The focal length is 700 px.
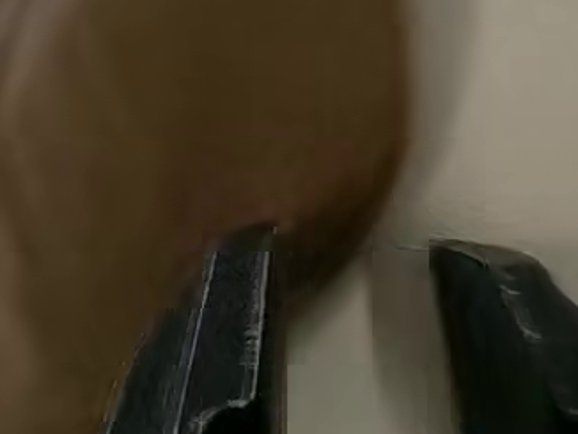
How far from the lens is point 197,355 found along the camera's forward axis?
71mm

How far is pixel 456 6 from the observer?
122 mm

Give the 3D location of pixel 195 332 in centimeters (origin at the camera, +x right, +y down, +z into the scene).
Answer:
(-1.0, 1.2, 7.4)

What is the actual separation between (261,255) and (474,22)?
0.058 m

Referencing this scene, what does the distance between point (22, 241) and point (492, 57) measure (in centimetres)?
9.3

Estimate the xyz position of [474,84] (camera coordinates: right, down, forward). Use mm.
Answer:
(31, -22, 116)

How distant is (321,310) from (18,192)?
6.4 cm

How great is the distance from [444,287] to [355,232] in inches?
0.83

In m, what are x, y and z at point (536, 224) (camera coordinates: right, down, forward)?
(0.036, 0.001, 0.102)

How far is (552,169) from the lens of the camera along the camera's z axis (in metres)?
0.104

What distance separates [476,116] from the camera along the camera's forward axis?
0.114 m

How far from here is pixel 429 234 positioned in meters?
0.114

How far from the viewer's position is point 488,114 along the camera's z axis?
0.370 ft

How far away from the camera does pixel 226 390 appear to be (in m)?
0.066

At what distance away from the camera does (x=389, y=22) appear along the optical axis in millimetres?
129

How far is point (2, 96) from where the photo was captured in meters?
0.146
